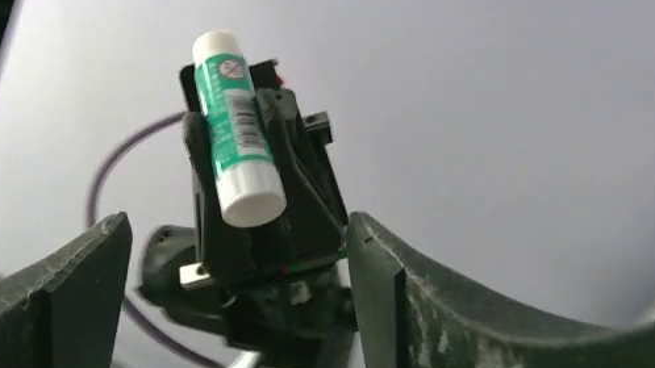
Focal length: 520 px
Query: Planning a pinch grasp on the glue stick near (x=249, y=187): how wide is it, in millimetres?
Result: Something like 17mm.
